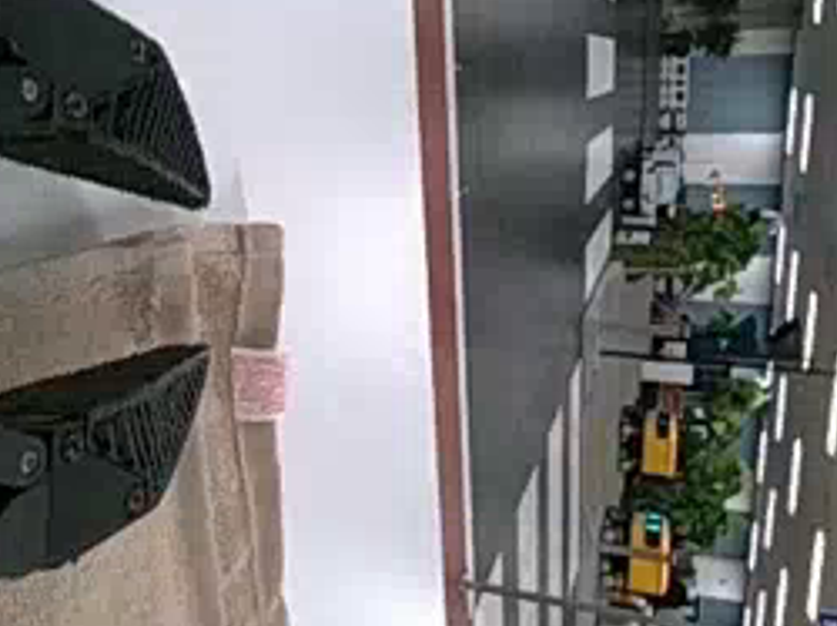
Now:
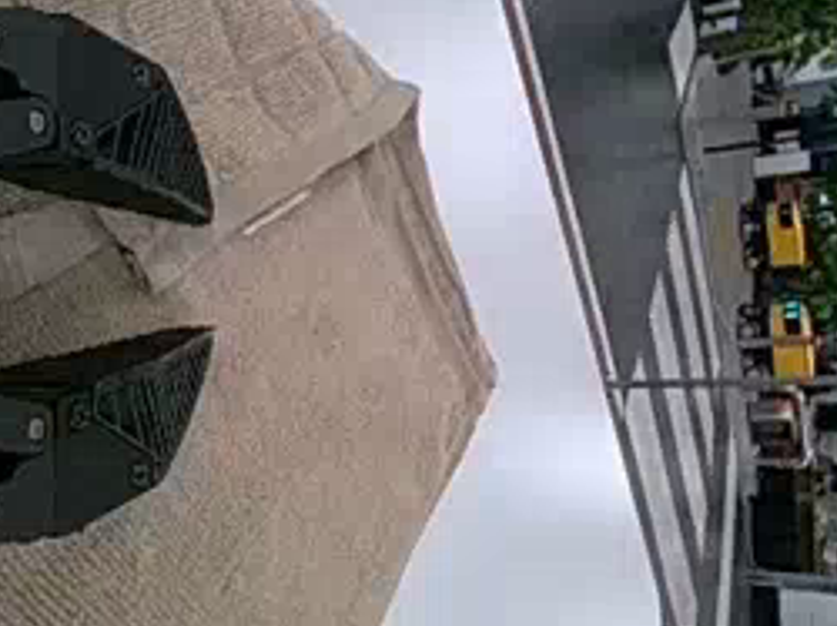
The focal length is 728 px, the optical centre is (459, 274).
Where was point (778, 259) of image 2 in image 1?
[649, 467]
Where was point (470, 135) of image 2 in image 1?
[371, 545]
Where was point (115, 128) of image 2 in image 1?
moved
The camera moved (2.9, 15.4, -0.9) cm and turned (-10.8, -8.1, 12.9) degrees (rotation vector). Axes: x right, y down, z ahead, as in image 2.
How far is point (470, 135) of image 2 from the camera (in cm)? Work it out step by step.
Same point in image 1: (371, 545)
Lens distortion: small
Without the rotation = (371, 545) rotated by (10.8, 8.1, -12.9) degrees = (520, 399)
Parallax in y = 399 − 135 = 264 px
Pixels from centre = 399 − 274 = 125 px
Depth = (focal length × move down − pixels from centre × move ahead) ÷ parallax = (728 × 15.4 − 125 × (-0.9)) ÷ 264 = (11211.2 − (-112.5)) ÷ 264 = 11323.7 ÷ 264 = 42.9 cm
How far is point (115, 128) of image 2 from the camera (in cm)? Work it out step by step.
Same point in image 1: it moved, so can't triangulate
Depth by eye ≈ 17.0 cm
